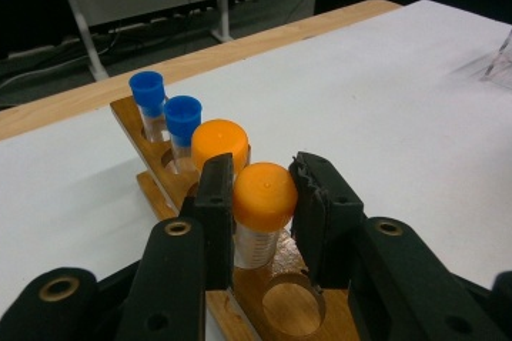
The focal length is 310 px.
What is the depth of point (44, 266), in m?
0.216
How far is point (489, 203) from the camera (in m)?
0.245
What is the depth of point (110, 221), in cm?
24.1
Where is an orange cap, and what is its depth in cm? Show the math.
Location: (265, 194)
Edges: (265, 163), (265, 231)
Apparent span = 231 - 163 = 68 px
True span ~ 1.9 cm
Distance = focal length * true span / apparent span = 310 * 1.9 / 68 = 8.7 cm
